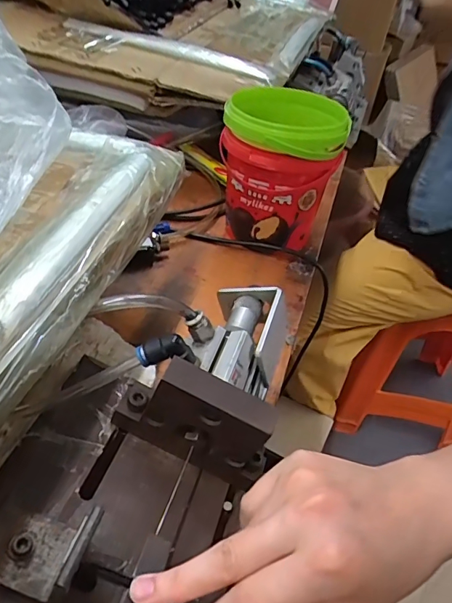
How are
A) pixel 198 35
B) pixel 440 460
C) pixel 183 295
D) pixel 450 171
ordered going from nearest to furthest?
pixel 440 460 < pixel 183 295 < pixel 450 171 < pixel 198 35

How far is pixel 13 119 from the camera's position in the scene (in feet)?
0.960

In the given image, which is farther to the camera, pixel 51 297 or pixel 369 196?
pixel 369 196

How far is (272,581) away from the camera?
194 mm

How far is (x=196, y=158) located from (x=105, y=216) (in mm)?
432

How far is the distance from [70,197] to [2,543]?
0.222 metres

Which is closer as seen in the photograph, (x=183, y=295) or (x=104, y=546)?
(x=104, y=546)

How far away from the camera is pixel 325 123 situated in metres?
0.560

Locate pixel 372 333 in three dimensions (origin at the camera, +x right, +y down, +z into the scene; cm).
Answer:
(30.1, 6.6, 94.1)

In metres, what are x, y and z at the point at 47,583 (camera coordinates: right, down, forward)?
(-0.089, 0.141, 0.229)

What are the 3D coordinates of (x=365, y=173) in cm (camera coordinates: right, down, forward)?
(38.7, -35.3, 126.9)

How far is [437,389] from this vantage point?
1406mm

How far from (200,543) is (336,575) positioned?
114 mm

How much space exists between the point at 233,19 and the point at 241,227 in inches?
24.75

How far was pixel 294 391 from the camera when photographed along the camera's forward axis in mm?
1012

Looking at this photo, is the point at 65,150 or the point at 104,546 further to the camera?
the point at 65,150

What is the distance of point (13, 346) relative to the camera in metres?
0.225

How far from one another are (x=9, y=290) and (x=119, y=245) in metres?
0.085

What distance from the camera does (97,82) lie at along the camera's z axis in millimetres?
653

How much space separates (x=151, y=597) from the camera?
212 mm

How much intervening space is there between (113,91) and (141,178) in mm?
393

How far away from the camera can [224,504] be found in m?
0.295

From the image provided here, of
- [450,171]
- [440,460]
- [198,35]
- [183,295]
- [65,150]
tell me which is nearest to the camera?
[440,460]
